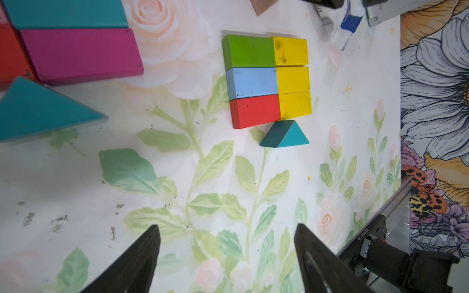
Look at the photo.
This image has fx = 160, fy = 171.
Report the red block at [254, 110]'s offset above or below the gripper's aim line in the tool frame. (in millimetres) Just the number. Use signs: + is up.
34
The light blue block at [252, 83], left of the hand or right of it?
right
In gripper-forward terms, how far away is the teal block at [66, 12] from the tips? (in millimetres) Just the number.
68
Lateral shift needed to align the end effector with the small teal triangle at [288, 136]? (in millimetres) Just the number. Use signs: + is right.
69
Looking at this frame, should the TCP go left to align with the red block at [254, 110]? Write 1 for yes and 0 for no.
0
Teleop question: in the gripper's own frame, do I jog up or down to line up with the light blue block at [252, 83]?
up
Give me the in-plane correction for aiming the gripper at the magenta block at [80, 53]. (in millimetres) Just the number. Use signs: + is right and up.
-100, 88
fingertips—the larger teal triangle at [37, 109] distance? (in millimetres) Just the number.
127
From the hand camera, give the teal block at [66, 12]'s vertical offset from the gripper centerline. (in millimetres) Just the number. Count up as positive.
110
